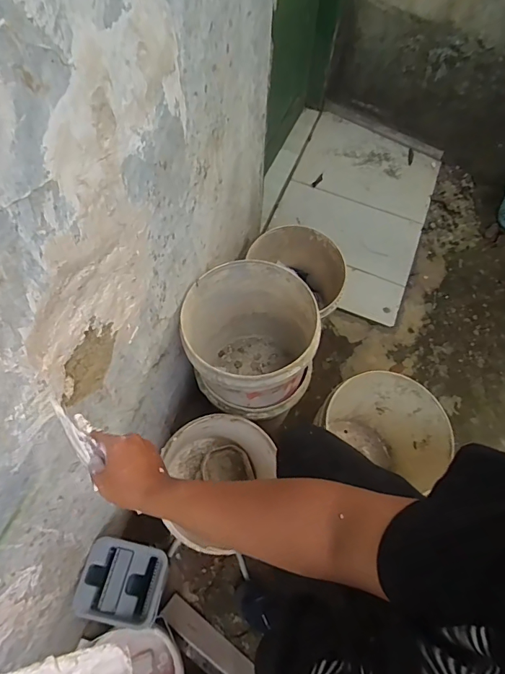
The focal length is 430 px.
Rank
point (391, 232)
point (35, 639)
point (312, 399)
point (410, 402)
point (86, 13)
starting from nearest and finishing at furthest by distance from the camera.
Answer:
point (86, 13) < point (35, 639) < point (410, 402) < point (312, 399) < point (391, 232)

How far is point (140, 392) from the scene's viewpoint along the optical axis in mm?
969

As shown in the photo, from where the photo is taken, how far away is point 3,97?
363mm

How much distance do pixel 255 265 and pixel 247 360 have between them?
375mm

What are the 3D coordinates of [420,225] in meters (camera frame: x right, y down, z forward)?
(0.768, -0.508, 1.982)

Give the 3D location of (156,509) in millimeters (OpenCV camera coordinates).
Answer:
(-111, 198, 501)

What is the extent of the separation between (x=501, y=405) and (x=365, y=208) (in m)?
0.989

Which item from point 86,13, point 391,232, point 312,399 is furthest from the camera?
point 391,232

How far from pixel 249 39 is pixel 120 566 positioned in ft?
3.869

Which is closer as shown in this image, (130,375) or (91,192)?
(91,192)

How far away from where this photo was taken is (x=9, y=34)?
34.8cm

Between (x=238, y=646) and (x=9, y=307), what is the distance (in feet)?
4.095

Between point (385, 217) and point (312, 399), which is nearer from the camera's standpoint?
point (312, 399)

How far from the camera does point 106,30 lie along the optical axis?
45.2cm

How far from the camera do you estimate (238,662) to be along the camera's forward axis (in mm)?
1178

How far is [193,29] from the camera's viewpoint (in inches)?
24.66

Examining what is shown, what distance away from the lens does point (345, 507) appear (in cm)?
38.1

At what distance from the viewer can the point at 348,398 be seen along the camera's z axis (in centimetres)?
137.7

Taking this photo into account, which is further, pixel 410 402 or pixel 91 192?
pixel 410 402

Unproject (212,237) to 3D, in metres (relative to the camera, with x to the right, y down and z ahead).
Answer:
(-0.099, -0.247, 1.074)

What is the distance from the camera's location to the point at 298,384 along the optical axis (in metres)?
1.124

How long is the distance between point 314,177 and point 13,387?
1.782 m

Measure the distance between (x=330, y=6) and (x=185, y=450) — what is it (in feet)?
6.147
